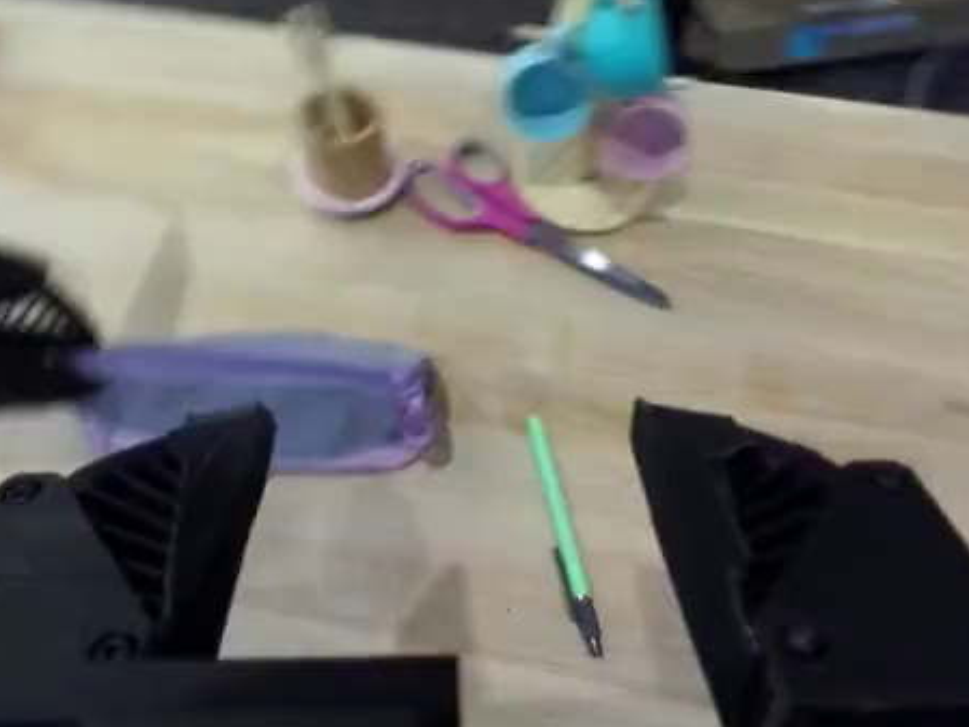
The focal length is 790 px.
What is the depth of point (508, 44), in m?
1.80
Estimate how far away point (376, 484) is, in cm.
48.8
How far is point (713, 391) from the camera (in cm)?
51.1
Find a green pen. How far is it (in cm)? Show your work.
Position in the image: (562, 525)
Edge pixels: (532, 415), (594, 657)
Size in pixels = √((594 - 532)² + (657 - 415)²) = 250 px
Actual size ≈ 14.6 cm
Distance from the camera = focal length × actual size / size in pixels = 790 × 14.6 / 250 = 46.1 cm
